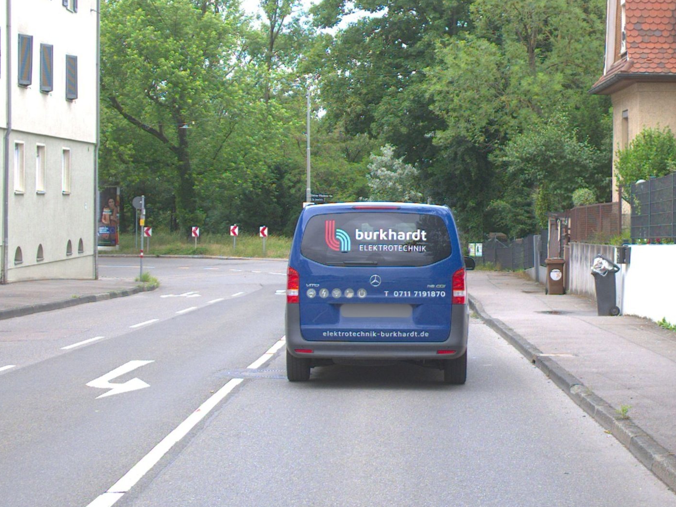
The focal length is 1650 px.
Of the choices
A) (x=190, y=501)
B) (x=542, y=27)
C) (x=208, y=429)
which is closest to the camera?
(x=190, y=501)

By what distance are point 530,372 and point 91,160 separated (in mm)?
38162

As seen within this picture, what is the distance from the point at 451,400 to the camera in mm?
15679

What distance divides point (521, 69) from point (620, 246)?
17726mm

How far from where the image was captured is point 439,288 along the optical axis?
1591 centimetres

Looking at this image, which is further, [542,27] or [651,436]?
[542,27]

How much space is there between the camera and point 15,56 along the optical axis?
4422 centimetres

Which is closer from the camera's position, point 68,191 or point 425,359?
point 425,359

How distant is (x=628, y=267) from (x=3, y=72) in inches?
773

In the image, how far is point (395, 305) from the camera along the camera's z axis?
15892mm

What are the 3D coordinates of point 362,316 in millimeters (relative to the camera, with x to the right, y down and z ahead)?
(232, 597, 15744)

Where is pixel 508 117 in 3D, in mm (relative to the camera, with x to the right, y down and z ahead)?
(5253, -4185, 50962)

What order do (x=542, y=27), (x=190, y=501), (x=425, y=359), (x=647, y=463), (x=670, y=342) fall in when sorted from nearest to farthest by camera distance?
(x=190, y=501) < (x=647, y=463) < (x=425, y=359) < (x=670, y=342) < (x=542, y=27)

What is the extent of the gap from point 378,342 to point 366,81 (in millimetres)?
50121

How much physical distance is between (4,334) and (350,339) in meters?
11.5

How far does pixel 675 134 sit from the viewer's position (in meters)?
37.7

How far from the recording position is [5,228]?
4389cm

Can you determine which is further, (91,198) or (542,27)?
(91,198)

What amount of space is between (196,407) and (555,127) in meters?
34.1

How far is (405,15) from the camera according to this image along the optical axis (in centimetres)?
6281

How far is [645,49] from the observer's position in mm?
38065

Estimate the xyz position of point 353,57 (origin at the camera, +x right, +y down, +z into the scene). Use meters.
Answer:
(0.61, -7.61, 64.63)

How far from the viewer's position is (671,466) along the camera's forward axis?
10.9 m
